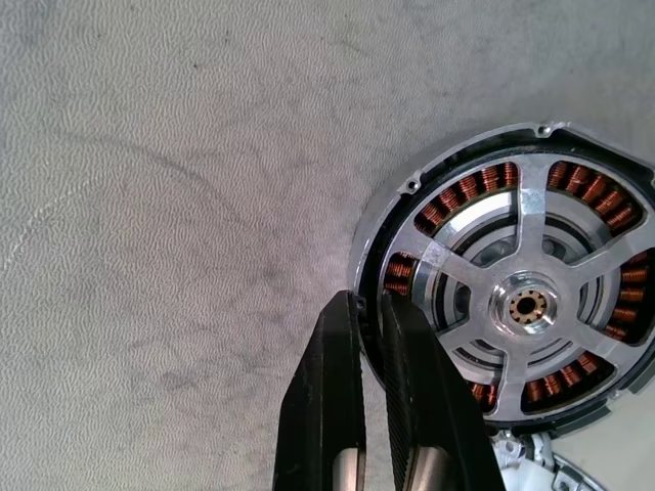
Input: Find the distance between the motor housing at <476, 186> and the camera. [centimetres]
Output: The camera is 9.7 cm from the motor housing at <476, 186>.
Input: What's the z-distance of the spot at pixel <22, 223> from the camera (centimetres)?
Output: 9.5 cm or so.
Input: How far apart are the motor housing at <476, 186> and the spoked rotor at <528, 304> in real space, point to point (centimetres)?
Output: 3.3 cm
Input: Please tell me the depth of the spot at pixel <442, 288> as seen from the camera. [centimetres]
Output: About 10.2 cm from the camera.
